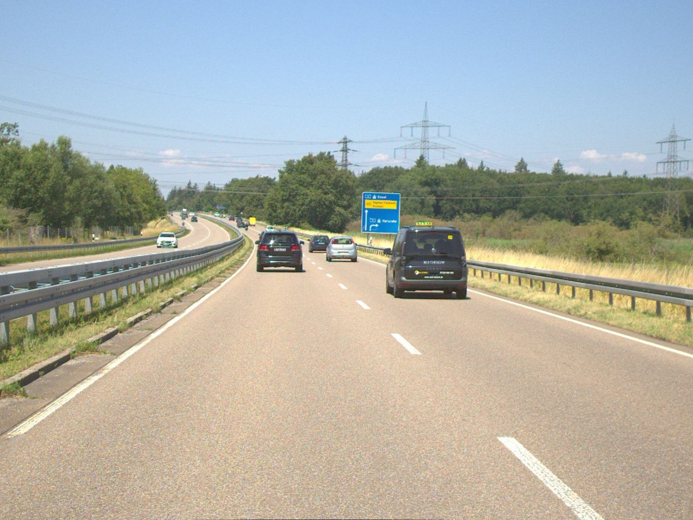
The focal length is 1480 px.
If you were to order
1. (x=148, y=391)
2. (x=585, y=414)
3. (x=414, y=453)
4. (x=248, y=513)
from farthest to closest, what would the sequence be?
1. (x=148, y=391)
2. (x=585, y=414)
3. (x=414, y=453)
4. (x=248, y=513)

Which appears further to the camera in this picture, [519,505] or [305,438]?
[305,438]

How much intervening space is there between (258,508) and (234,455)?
1990 mm

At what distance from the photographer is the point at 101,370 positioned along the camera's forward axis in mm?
16452

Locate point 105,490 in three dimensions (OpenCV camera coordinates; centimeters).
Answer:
(-141, 134, 869)

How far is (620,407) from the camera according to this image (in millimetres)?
13499

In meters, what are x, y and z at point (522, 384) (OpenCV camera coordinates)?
(1.84, 1.29, 15.55)

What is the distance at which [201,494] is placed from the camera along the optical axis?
28.3 ft

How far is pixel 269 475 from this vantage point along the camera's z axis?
9.40 meters

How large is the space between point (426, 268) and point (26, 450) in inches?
1023

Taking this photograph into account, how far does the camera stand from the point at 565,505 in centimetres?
851

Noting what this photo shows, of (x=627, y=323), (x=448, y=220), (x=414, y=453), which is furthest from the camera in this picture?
(x=448, y=220)

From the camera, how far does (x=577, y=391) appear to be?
14.9 meters

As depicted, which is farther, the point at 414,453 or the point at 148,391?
the point at 148,391

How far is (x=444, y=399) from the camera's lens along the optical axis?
14.0 metres

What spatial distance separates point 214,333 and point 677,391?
30.0ft

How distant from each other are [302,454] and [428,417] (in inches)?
95.3

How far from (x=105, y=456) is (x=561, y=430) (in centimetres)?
375

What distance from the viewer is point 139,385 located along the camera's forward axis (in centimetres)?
1464

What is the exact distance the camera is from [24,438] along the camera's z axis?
35.7 feet

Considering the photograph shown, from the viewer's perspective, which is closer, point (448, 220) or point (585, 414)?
point (585, 414)

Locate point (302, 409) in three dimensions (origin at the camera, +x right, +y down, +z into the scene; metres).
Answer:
(-0.38, 1.30, 13.00)

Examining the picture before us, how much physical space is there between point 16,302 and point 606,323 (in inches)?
510
